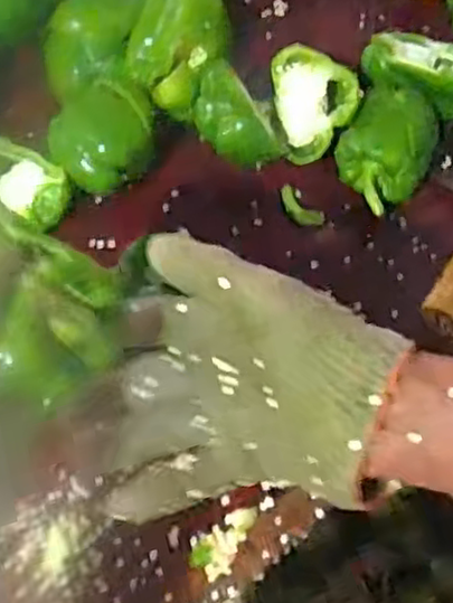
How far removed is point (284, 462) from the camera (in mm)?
348

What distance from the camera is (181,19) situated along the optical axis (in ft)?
1.755

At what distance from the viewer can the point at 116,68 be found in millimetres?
557

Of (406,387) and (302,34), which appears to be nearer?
(406,387)

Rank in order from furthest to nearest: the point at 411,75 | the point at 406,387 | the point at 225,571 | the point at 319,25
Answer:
the point at 319,25
the point at 411,75
the point at 225,571
the point at 406,387

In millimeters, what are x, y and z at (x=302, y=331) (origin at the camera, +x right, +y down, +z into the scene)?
(31, 12, 321)

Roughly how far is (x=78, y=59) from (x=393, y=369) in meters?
0.359

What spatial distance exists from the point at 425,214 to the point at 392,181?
46 millimetres

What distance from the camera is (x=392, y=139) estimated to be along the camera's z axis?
0.508 meters

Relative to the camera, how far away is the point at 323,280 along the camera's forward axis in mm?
542

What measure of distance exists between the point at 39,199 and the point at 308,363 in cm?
27.4

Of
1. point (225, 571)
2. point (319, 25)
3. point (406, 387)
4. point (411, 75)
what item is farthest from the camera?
point (319, 25)

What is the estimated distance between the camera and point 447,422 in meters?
0.315

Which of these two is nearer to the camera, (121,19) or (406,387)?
(406,387)

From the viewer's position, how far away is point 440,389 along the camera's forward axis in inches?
12.45

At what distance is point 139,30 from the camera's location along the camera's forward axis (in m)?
0.549

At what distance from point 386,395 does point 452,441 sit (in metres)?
0.034

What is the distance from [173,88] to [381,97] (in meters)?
0.142

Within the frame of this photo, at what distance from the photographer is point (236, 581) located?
1.524ft

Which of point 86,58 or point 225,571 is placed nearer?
point 225,571

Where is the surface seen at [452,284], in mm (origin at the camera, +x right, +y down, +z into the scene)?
(142, -11, 488)

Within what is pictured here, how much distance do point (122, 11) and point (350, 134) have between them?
0.647 ft

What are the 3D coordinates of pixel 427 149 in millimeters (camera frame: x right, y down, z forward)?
(135, -102, 519)
